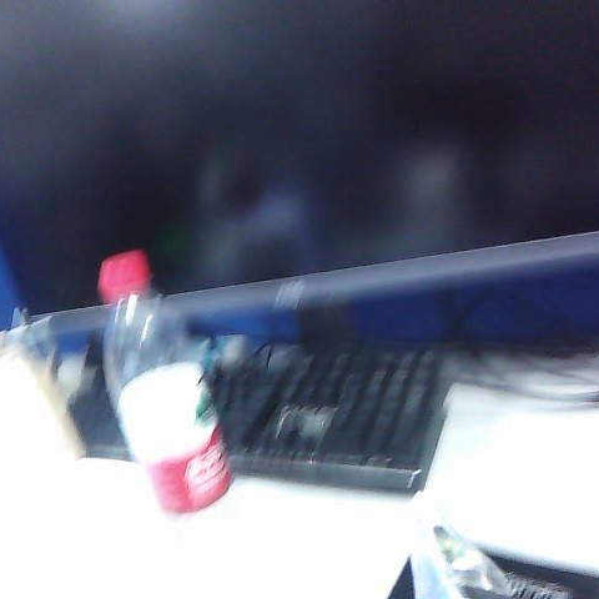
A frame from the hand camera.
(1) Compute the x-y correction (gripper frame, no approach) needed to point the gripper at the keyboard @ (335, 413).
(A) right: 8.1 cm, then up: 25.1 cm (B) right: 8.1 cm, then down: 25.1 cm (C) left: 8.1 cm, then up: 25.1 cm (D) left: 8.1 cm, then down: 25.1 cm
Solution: (B) right: 8.1 cm, then down: 25.1 cm
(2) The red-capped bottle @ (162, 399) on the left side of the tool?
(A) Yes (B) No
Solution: (A) Yes
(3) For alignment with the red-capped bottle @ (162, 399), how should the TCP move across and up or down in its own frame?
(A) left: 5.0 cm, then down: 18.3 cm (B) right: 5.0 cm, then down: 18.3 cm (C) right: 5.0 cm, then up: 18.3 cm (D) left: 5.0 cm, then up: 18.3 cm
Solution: (A) left: 5.0 cm, then down: 18.3 cm
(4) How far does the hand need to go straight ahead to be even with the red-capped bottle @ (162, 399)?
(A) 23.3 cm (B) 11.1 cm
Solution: (A) 23.3 cm
